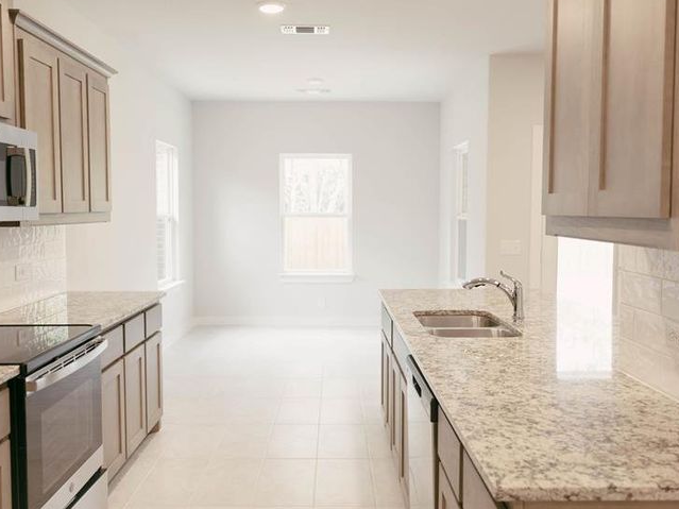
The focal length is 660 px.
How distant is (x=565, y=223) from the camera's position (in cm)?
174

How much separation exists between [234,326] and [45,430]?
18.5ft

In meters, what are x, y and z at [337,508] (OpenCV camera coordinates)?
(-0.01, 1.22, 3.17)

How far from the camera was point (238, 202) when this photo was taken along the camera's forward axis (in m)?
7.96

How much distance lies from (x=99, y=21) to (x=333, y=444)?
3251 millimetres

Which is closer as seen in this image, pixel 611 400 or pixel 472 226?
pixel 611 400

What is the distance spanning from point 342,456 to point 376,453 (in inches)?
8.1

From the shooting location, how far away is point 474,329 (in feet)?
10.4

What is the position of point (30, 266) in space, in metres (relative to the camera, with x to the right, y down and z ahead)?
(-1.72, 0.07, 3.61)

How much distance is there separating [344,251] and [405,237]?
0.77 meters

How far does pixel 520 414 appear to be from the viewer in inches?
66.6

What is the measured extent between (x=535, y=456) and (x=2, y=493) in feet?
5.47

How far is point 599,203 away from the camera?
58.3 inches

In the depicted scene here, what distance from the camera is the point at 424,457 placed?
7.30ft

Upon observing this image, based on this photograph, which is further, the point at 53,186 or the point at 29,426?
the point at 53,186

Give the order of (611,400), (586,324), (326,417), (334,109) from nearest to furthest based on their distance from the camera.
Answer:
1. (611,400)
2. (586,324)
3. (326,417)
4. (334,109)

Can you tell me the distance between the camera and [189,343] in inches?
273

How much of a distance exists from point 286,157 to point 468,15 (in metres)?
3.89

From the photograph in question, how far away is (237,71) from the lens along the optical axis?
20.1ft

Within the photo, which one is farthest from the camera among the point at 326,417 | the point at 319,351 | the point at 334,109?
the point at 334,109

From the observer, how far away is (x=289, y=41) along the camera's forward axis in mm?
5063

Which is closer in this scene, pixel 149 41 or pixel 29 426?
pixel 29 426

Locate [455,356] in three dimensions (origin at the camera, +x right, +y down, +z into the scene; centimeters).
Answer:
(42, 37, 237)
